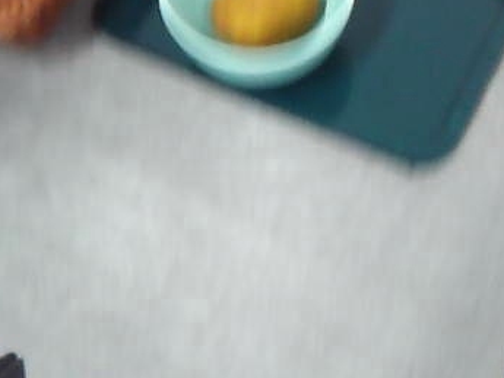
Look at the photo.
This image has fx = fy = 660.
**Question:** Which side should I shove the dark rectangular plate located at (444, 43) from, right or left, so it slides out of the frame across the closer side edge?
**Answer:** left

**Question:** Cutting the print down the middle and keeping only the right piece, would you still have most of the dark rectangular plate located at (444, 43)?
**Answer:** yes

